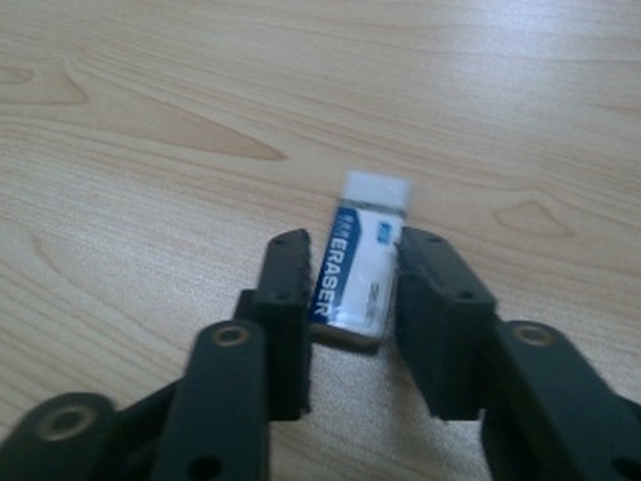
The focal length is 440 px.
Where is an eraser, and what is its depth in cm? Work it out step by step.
Location: (365, 263)
Opposite edges: (325, 253), (394, 265)
Apparent size = √((394 − 325)² + (265 − 253)²) = 70 px
True size ≈ 1.5 cm
Depth = focal length × true size ÷ apparent size = 440 × 1.5 ÷ 70 = 9.4 cm
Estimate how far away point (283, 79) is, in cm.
14.7
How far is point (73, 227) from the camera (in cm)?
12.5
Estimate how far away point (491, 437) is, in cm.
6.6
